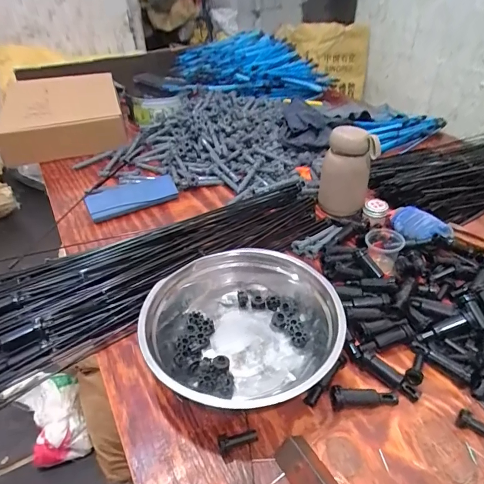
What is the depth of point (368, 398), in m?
0.388
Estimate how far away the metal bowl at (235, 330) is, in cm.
44.3
